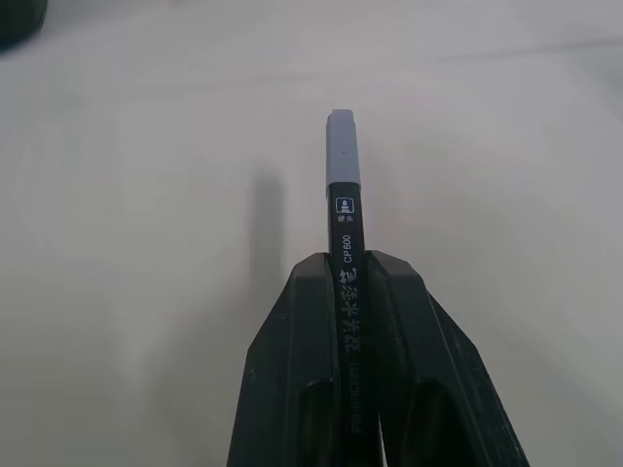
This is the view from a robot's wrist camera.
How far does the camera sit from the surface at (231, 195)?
About 159 mm

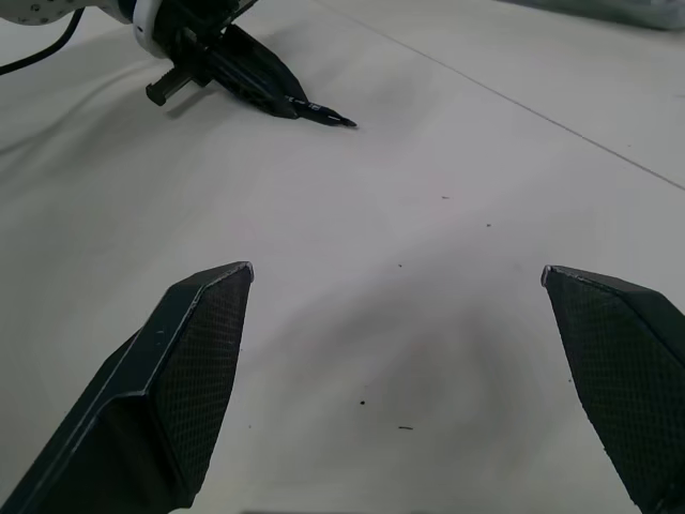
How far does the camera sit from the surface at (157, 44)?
About 293 mm

